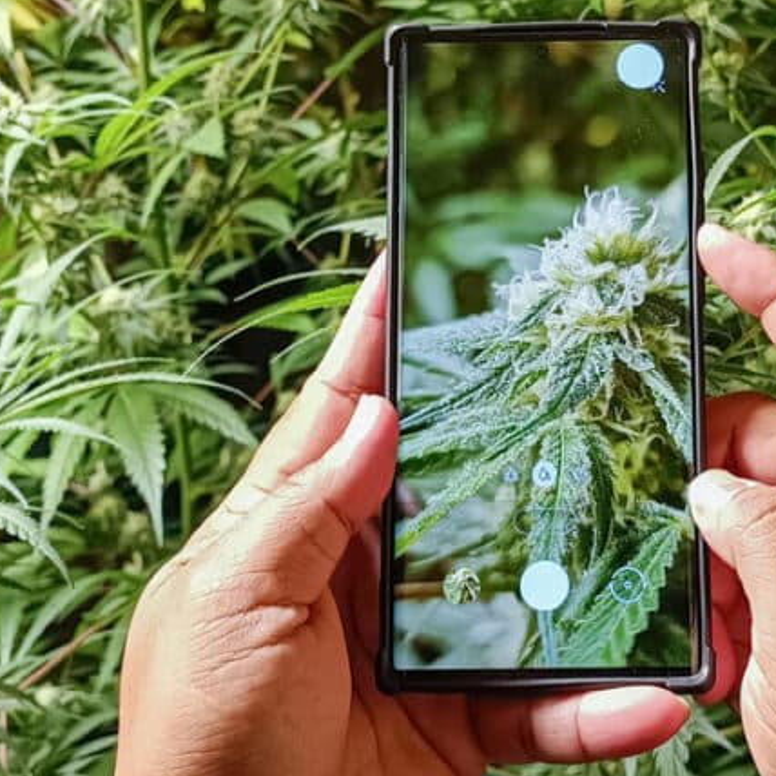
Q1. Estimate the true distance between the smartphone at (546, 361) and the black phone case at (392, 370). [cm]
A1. Looks like 3.9 cm.

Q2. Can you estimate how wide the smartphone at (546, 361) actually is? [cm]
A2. Approximately 7.9 cm.

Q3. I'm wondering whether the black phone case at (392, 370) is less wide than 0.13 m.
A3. yes

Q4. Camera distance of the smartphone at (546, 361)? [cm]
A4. Approximately 38.3 cm.

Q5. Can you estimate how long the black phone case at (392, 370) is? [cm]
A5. Around 16.4 cm, longest side.

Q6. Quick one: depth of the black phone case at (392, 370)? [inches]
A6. Roughly 15.1 in.

